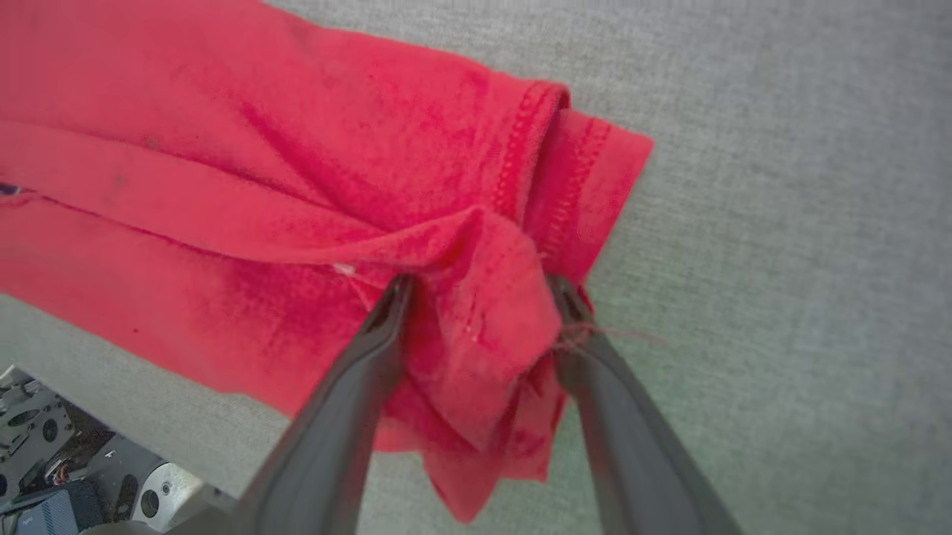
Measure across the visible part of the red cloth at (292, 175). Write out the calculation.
True size: about 12.5 cm
Edge pixels: (224, 391), (339, 31)
Size in pixels = sqrt((339 - 224)^2 + (391 - 31)^2) = 378 px
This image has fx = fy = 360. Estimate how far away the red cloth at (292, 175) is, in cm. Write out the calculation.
Depth = focal length * true size / size in pixels = 360 * 12.5 / 378 = 11.9 cm
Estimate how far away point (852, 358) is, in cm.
9.3
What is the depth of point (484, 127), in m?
0.097
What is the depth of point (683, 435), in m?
0.100
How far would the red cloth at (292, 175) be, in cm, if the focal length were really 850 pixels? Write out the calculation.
Depth = focal length * true size / size in pixels = 850 * 12.5 / 378 = 28.1 cm
